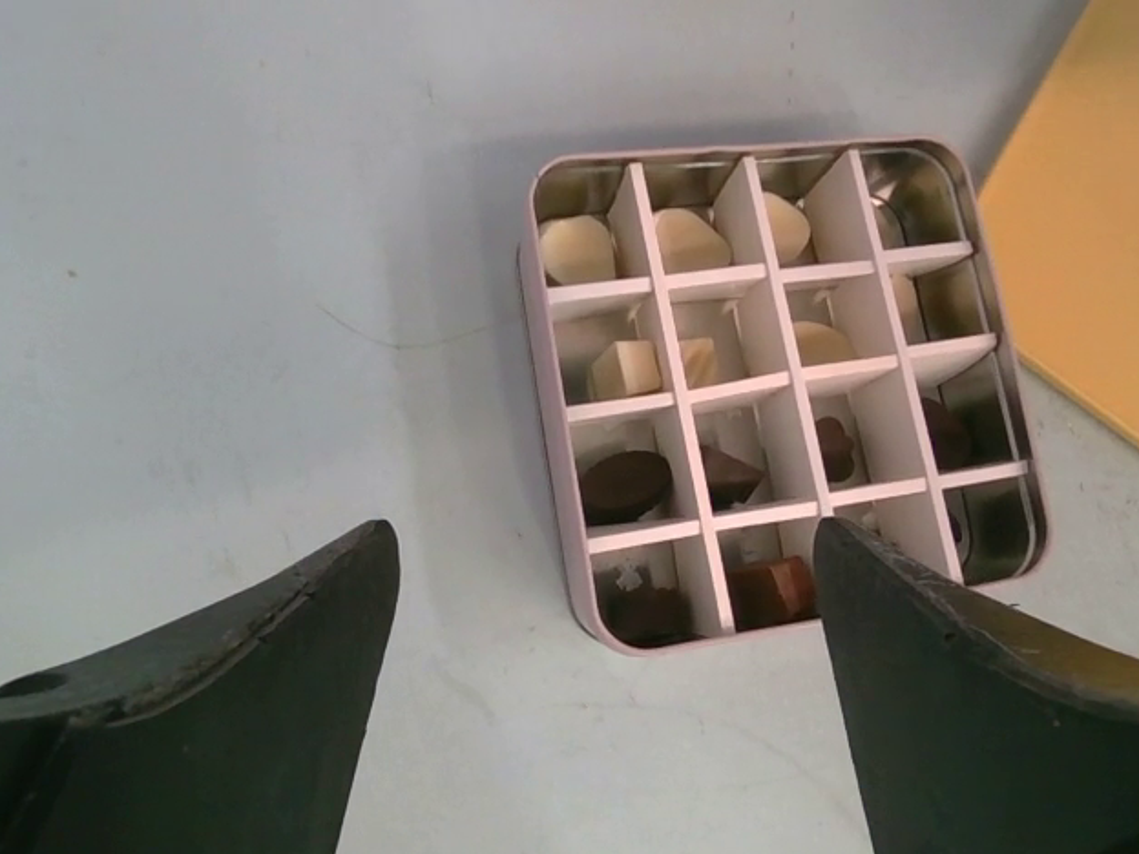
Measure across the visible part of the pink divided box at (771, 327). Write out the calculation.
True size ≈ 17.3 cm
Endpoints: (744, 148), (813, 598)
Size in the image = √((813 - 744)² + (598 - 148)²) = 455 px
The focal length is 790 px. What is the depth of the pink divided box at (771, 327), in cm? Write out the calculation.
Distance = focal length × true size / size in the image = 790 × 17.3 / 455 = 30.0 cm
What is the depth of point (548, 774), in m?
0.305
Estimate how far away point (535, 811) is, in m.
0.301
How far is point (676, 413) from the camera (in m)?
0.280
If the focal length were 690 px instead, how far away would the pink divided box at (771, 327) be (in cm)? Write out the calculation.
Distance = focal length × true size / size in the image = 690 × 17.3 / 455 = 26.2 cm
